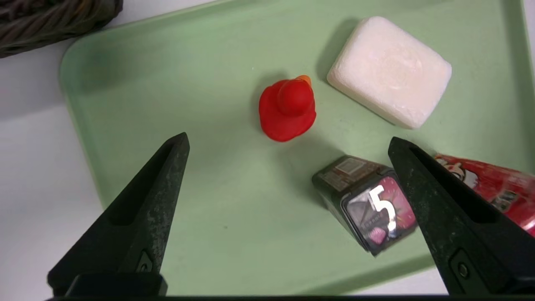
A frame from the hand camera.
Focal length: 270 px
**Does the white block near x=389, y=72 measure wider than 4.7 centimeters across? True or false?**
True.

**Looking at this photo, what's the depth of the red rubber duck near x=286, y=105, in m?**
0.193 meters from the camera.

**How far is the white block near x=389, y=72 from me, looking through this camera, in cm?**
It's about 20.6 centimeters away.

